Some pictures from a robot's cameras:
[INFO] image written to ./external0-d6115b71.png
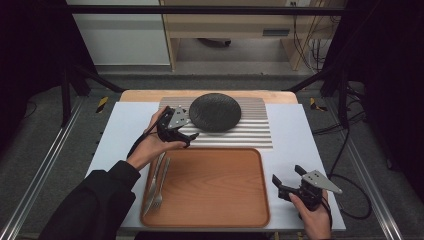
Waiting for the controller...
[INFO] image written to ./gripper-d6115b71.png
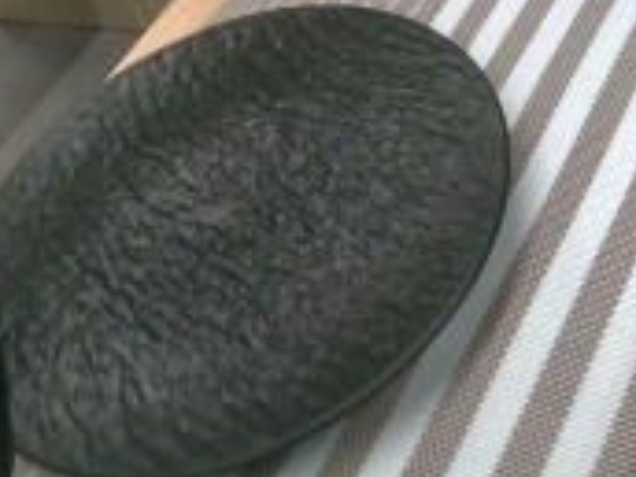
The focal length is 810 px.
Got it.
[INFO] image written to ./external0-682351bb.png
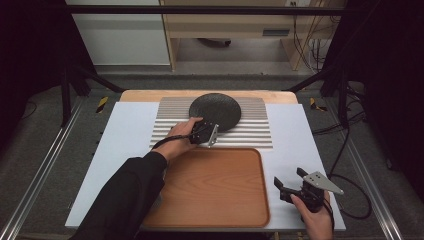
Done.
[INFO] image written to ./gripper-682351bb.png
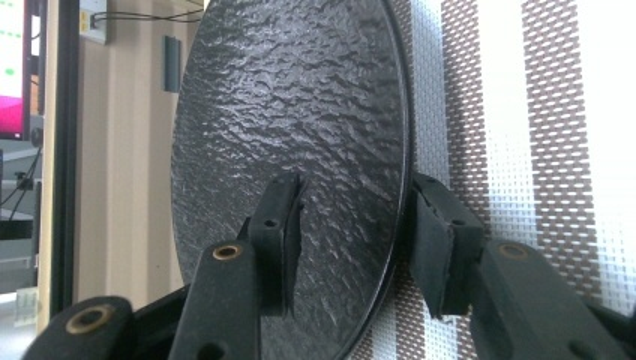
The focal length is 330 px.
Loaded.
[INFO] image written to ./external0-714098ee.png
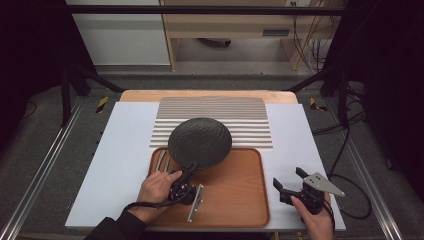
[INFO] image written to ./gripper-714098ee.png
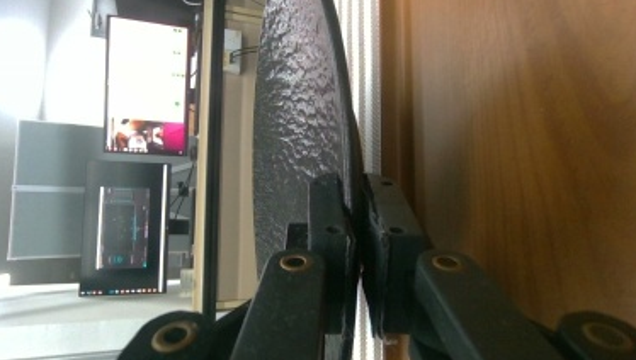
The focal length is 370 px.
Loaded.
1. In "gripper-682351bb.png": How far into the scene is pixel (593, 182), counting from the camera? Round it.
Close to 0.07 metres.
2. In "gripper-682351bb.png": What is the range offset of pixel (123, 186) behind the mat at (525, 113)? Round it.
Roughly 1.02 metres farther from the camera.
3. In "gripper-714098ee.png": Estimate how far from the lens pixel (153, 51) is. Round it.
It's about 1.69 metres away.
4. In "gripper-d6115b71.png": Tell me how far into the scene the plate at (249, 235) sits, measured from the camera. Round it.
Its depth is about 0.28 metres.
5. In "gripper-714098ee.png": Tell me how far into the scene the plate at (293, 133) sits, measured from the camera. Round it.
Looks like 0.18 metres.
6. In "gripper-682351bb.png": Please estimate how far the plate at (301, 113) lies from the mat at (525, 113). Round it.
Around 0.08 metres.
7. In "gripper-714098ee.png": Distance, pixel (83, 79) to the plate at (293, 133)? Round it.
roughly 3.79 metres
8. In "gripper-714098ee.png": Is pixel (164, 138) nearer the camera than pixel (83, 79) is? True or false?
True
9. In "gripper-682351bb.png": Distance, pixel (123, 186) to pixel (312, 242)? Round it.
Somewhere around 1.18 metres.
